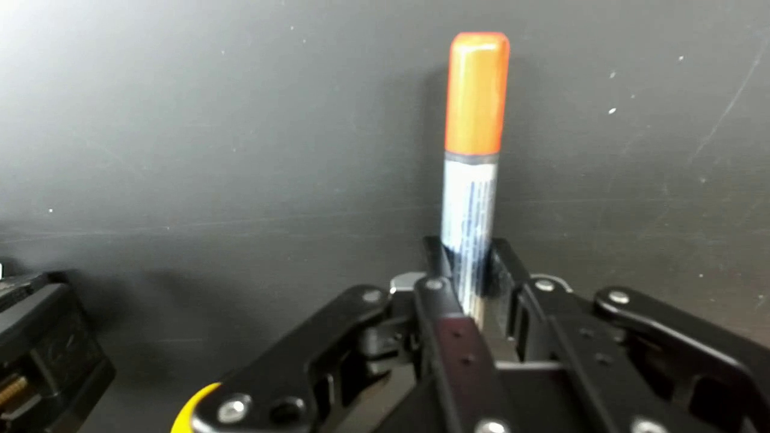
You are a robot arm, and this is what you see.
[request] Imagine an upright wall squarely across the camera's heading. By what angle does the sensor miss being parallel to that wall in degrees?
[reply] 70
